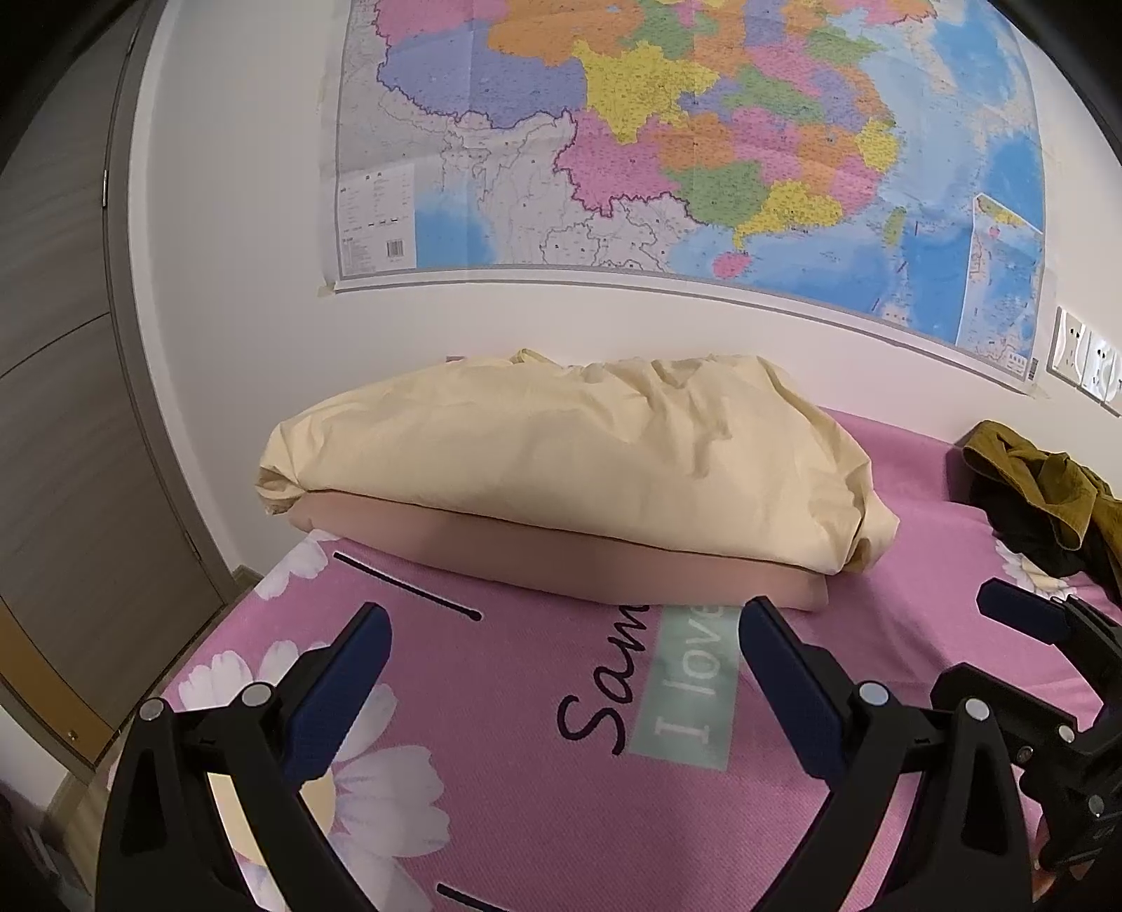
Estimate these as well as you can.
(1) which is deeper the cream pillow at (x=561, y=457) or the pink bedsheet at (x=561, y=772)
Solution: The cream pillow.
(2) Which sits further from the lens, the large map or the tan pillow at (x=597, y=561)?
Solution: The large map.
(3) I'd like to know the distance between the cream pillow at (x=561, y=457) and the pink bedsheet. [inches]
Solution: 6 inches.
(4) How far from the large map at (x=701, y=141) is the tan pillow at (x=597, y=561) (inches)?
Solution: 15 inches.
